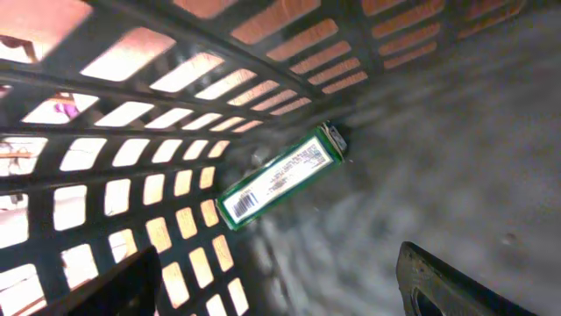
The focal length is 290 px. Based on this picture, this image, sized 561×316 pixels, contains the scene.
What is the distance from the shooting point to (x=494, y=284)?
0.549ft

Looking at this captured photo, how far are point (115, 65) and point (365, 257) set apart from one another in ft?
0.603

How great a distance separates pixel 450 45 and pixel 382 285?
15.5cm

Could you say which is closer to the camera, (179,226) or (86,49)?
(86,49)

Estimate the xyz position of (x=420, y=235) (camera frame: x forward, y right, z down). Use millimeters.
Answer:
(181, 89, 49)

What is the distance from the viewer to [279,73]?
12.2 centimetres

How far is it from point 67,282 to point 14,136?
0.076 m

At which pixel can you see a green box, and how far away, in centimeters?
[279,177], 17.9 centimeters

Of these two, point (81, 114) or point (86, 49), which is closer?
point (86, 49)

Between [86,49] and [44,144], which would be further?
[44,144]

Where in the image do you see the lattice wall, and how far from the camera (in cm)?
[131, 131], 12.9 cm

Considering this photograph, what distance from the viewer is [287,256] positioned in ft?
0.728

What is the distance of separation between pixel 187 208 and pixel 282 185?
71 mm

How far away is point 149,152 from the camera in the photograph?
0.154 meters

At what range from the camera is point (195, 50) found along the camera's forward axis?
0.278 ft

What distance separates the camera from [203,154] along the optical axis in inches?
7.70

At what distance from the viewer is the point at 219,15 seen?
0.072 m

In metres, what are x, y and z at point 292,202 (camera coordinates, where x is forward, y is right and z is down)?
(0.214, 0.008, 0.033)

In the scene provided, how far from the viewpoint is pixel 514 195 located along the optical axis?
158 millimetres
